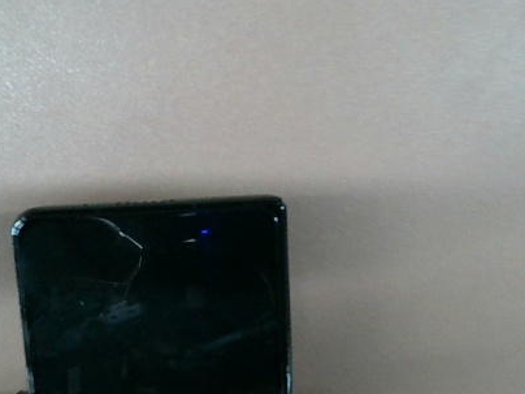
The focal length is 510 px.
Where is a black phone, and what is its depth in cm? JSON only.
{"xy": [155, 302], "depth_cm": 12.8}
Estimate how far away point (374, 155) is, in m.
0.166
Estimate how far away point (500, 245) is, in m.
0.179
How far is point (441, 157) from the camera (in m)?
0.170
